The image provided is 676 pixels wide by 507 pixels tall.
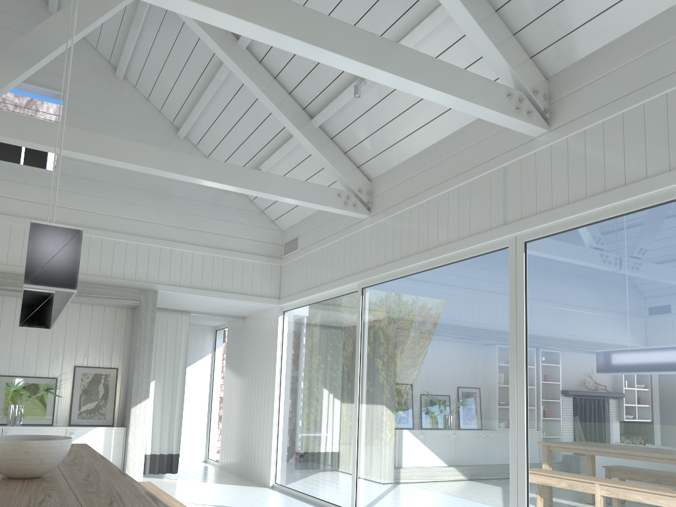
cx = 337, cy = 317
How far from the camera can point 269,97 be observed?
561cm

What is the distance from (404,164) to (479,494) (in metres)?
3.08

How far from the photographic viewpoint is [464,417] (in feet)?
14.9

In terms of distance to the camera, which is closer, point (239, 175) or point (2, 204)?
point (239, 175)

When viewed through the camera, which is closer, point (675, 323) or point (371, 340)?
point (675, 323)

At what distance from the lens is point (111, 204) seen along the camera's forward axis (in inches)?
276

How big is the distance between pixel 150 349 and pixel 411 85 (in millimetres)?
4730

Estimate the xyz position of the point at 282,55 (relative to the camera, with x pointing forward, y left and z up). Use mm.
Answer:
(5396, 511, 2426)

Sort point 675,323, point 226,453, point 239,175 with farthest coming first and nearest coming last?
point 226,453, point 239,175, point 675,323

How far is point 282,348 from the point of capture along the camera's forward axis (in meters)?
7.89

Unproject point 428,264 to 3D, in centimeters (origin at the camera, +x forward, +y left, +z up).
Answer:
(513, -79, 47)

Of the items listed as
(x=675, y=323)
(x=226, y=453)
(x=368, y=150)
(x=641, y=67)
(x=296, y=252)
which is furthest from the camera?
(x=226, y=453)

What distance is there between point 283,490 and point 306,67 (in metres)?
4.95

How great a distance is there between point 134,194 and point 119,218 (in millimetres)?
358

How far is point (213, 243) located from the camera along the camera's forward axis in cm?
758

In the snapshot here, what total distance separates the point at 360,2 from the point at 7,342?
524 cm

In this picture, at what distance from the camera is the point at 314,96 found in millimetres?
5585

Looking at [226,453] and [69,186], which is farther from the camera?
[226,453]

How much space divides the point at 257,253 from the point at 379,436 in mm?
3402

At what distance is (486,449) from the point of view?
170 inches

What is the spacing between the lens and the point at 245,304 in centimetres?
785

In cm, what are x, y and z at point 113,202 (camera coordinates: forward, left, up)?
(702, 271, 139)

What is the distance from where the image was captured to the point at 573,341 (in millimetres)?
3730
